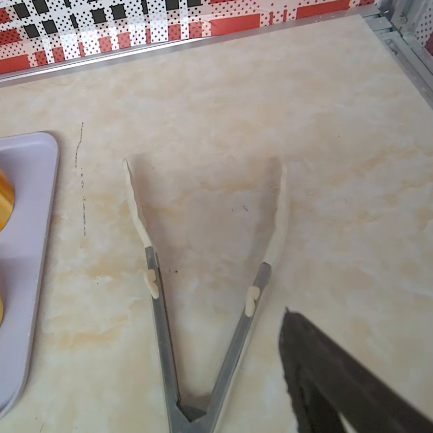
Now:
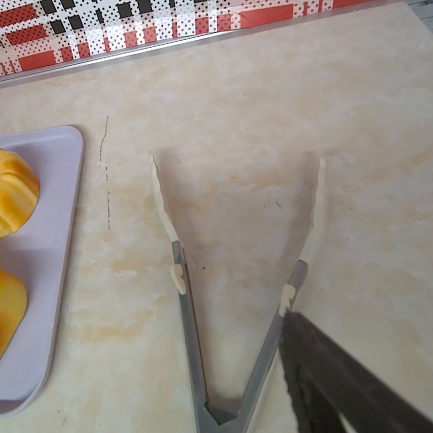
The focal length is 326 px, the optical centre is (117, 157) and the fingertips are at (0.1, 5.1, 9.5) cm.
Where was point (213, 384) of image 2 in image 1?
[185, 383]
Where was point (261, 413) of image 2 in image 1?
[229, 407]
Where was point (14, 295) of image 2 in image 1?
out of view
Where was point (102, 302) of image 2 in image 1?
[78, 308]
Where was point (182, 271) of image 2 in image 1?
[155, 276]
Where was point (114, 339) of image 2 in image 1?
[91, 345]
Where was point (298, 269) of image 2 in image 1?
[262, 271]
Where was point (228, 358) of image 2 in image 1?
[199, 357]
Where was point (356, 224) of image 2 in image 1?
[315, 226]
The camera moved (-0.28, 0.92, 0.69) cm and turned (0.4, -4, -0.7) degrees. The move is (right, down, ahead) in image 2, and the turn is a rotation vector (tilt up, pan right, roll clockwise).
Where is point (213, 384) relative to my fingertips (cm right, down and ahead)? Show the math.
Same point in image 1: (185, 383)
Lens distortion: small
Corrected for the turn = (185, 383) rotated by (-0.4, 4, 0.7) degrees = (207, 391)
Shift in y = 391 − 384 = 7 px, too small to triangulate
Estimated depth ≈ 22.5 cm
Right of the camera ≈ 6.6 cm
Down from the camera ≈ 14.6 cm
From the fingertips = (right, down, depth) − fingertips = (6.6, 14.6, 22.5) − (0.1, 5.1, 9.5) = (6.5, 9.5, 13.0) cm
Would closing now pinch that exact spot? no
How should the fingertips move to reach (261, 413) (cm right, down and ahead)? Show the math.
Same point in image 1: (229, 407)
Lens distortion: small
Corrected for the turn = (229, 407) rotated by (-0.4, 4, 0.7) degrees = (253, 419)
Shift in x = 253 − 261 = -8 px, too small to triangulate
Estimated depth ≈ 21.0 cm
Right of the camera ≈ 9.3 cm
Down from the camera ≈ 15.4 cm
From the fingertips = (right, down, depth) − fingertips = (9.3, 15.4, 21.0) − (0.1, 5.1, 9.5) = (9.2, 10.3, 11.5) cm
Would closing now pinch that exact spot? no
